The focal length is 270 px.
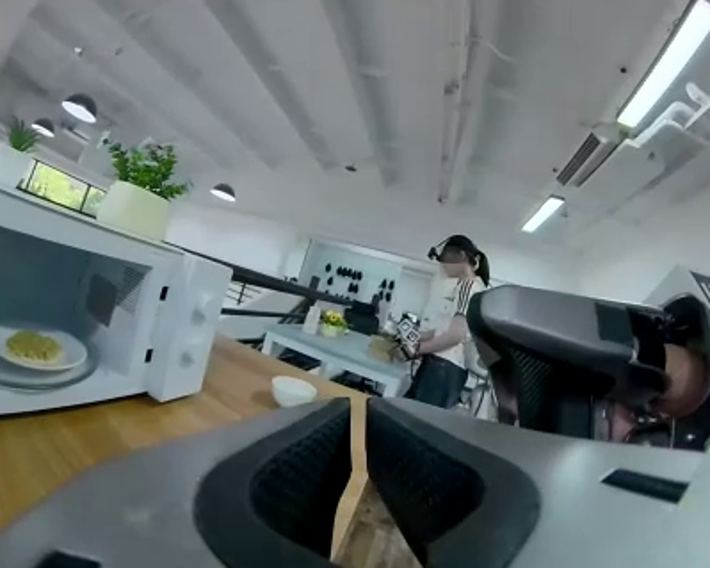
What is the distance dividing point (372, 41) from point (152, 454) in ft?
11.049

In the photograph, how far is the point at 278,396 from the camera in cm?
52.9

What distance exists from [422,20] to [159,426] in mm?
3125

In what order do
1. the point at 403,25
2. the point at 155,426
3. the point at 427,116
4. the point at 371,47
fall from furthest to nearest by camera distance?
the point at 427,116 → the point at 371,47 → the point at 403,25 → the point at 155,426

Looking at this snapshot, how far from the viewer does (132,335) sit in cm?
33.7

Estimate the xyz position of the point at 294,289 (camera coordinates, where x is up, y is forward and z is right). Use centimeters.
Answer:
(-4.1, 192.0, -43.6)

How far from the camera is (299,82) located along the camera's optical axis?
10.105 feet

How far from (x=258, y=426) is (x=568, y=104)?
3389mm

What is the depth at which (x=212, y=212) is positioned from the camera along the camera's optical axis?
595.4 centimetres

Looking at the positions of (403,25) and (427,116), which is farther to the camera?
(427,116)

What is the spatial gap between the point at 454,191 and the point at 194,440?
16.520 feet

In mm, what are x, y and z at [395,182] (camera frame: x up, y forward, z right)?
(2054, 5199, 833)

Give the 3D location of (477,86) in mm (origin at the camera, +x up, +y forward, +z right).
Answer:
(1987, 2194, 1252)

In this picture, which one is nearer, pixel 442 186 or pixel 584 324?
pixel 584 324

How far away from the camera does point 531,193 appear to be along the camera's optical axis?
366.0cm

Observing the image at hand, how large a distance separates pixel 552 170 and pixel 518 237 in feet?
5.933

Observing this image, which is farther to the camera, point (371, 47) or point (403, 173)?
point (403, 173)

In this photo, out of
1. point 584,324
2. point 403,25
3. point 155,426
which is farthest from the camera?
point 403,25

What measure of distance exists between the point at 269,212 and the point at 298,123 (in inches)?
92.85

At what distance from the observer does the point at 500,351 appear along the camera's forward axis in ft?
0.416

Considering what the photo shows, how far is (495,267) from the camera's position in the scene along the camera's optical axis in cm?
470.0

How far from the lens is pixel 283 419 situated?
0.290ft

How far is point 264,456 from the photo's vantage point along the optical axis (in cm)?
6.6
